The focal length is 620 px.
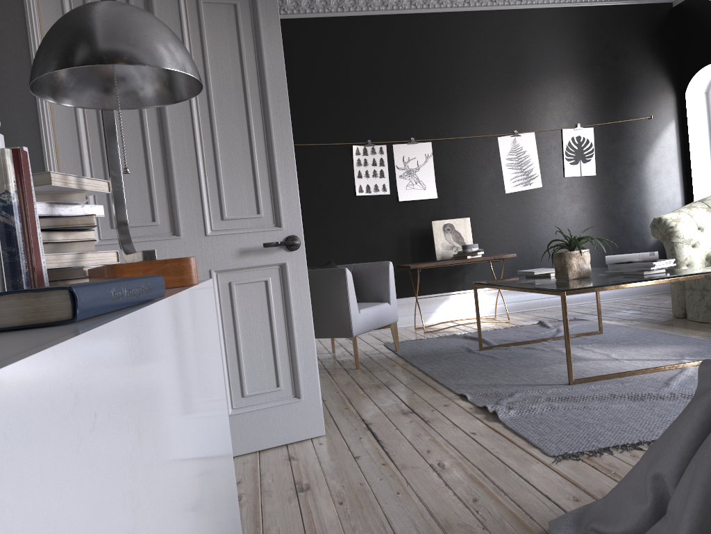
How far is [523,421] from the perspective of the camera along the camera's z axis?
9.83ft

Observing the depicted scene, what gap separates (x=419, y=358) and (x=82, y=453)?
4.69 meters

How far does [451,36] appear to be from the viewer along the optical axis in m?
7.06

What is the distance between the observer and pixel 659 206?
24.8ft

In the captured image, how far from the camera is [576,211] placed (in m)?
7.38

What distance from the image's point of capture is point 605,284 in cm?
362

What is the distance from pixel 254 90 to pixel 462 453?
195 cm

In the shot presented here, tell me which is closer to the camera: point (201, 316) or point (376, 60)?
point (201, 316)

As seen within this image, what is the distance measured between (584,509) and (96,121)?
8.04ft

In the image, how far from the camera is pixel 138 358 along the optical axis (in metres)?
0.53

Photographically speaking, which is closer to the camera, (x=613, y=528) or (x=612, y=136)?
(x=613, y=528)

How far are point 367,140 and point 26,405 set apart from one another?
6858 mm

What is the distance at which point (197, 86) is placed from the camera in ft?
4.34

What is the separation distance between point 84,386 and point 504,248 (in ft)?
23.5

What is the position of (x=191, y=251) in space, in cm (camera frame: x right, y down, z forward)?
(-76, -13, 285)

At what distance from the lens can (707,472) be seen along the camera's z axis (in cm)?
145

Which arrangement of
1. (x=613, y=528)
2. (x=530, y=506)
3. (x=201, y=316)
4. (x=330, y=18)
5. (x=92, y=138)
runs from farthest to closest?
(x=330, y=18) > (x=92, y=138) > (x=530, y=506) > (x=613, y=528) > (x=201, y=316)

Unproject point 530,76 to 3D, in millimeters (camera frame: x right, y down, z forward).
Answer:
(2053, -2385, 7236)

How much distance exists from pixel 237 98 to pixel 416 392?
2042 millimetres

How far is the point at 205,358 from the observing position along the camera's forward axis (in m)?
1.19

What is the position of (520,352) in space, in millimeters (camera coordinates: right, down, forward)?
(1268, 565, 4735)

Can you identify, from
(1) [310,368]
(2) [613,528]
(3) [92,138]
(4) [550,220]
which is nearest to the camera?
(2) [613,528]

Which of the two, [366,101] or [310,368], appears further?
[366,101]
